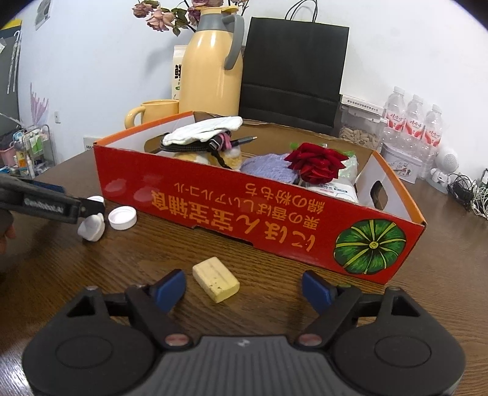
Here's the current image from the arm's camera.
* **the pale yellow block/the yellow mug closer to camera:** the pale yellow block
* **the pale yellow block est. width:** 2.3cm
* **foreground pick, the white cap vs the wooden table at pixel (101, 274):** the wooden table
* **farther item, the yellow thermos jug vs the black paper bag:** the black paper bag
